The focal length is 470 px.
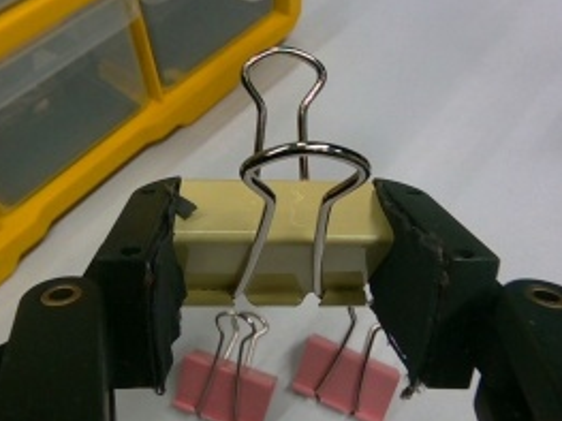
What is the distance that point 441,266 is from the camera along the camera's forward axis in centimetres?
7.1

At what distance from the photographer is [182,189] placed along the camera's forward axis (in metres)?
0.086

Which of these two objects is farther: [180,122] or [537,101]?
[537,101]

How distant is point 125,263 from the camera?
0.068m

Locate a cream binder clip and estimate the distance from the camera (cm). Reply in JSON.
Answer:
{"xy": [272, 238], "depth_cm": 8.2}

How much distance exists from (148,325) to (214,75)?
0.257 metres

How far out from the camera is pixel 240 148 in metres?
0.299

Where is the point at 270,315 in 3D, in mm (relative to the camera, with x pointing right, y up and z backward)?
(-6, -53, -238)

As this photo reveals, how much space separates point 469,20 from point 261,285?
1.178ft

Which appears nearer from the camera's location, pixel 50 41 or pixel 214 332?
pixel 50 41

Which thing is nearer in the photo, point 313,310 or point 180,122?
point 313,310

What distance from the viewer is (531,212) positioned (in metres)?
0.276

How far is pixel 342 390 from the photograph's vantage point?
208mm

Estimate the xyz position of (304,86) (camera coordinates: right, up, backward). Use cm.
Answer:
(1.6, 8.8, -33.1)

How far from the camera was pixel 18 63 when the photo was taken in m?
0.191

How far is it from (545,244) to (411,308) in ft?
0.725

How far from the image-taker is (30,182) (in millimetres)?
241
